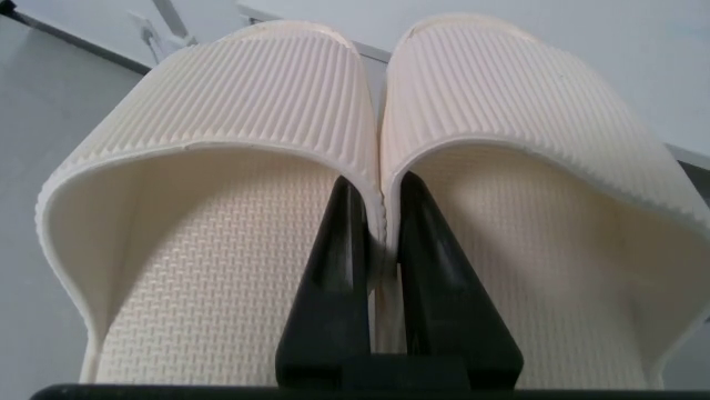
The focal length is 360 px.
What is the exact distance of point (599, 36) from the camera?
0.292 meters

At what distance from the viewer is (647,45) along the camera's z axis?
0.927 ft

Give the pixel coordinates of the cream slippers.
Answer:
(222, 167)
